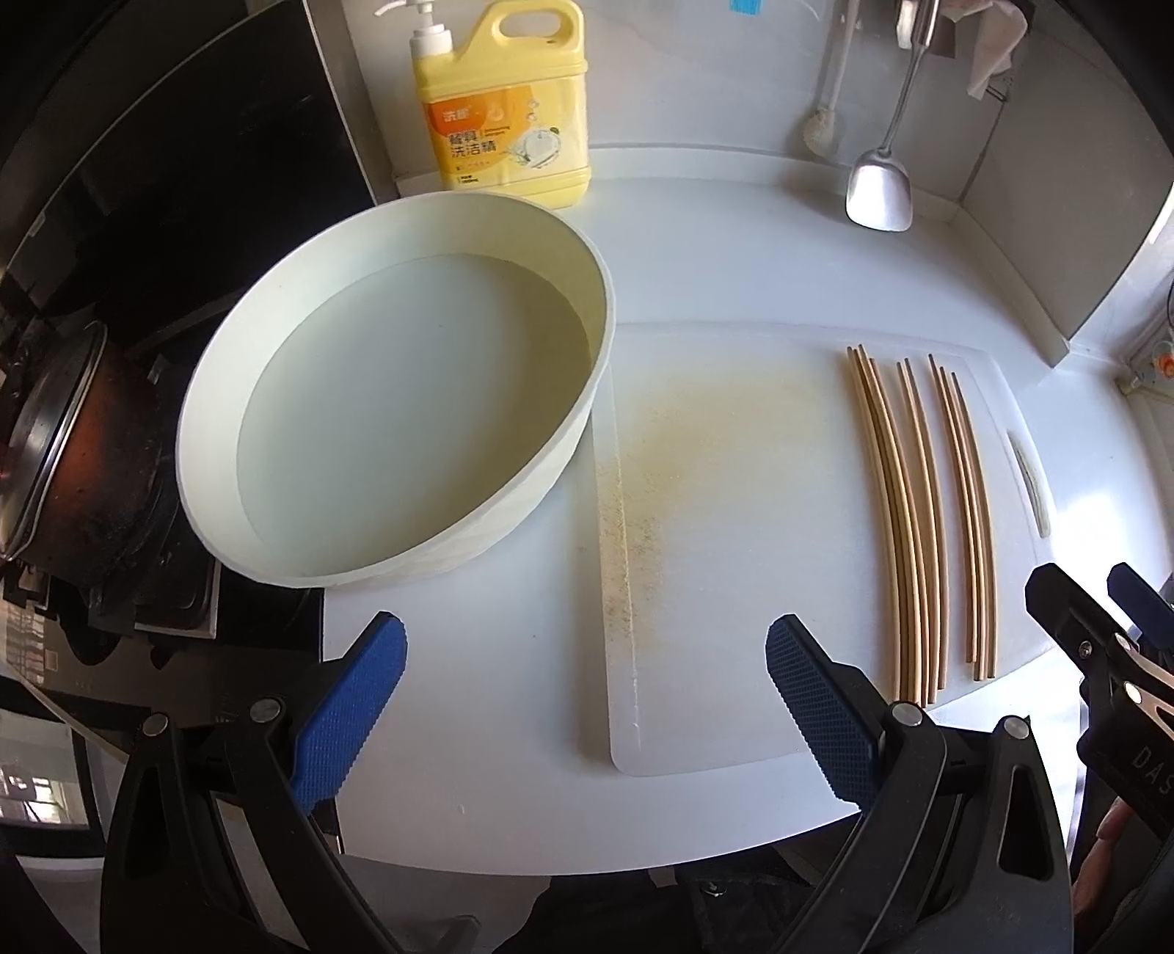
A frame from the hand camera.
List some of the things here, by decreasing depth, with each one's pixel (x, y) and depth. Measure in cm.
- metal spatula: [879, 197], 32.9 cm
- white plastic basin: [400, 390], 26.3 cm
- white cutting board: [738, 492], 24.1 cm
- wooden chopstick: [927, 522], 22.4 cm
- wooden chopstick: [939, 559], 21.4 cm
- wooden chopstick: [908, 547], 21.4 cm

